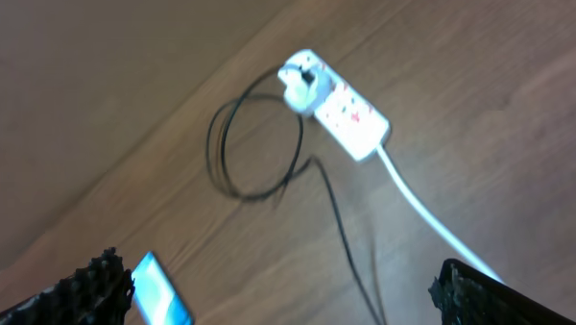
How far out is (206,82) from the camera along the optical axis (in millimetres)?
614

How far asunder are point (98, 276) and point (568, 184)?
437 millimetres

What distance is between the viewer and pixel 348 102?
44.5 cm

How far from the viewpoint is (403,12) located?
1.526 feet

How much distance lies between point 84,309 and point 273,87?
49.7 cm

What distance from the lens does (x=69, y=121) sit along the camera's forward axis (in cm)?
54.2

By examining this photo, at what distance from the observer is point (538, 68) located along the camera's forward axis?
37.2cm

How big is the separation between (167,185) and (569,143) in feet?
1.980

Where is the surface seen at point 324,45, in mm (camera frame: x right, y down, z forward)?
(61, -193, 513)

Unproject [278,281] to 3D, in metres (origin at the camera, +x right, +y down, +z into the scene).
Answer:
(-0.013, 0.173, 0.455)

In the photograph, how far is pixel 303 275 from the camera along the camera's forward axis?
440 mm

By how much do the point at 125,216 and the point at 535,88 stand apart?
705 mm

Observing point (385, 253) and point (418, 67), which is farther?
point (418, 67)

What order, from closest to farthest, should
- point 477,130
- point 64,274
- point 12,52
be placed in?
point 477,130
point 12,52
point 64,274

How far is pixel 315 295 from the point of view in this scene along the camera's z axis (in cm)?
42.7

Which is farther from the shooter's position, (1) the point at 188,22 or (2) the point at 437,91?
(1) the point at 188,22

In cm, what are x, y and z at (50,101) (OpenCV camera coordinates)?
(-38.3, -9.8, 49.6)

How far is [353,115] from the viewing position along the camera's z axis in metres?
0.436

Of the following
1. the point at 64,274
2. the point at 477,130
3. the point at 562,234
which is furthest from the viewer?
the point at 64,274

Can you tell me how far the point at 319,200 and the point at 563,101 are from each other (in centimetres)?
31.6

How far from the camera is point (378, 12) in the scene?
484 millimetres

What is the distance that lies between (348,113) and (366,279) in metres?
0.223
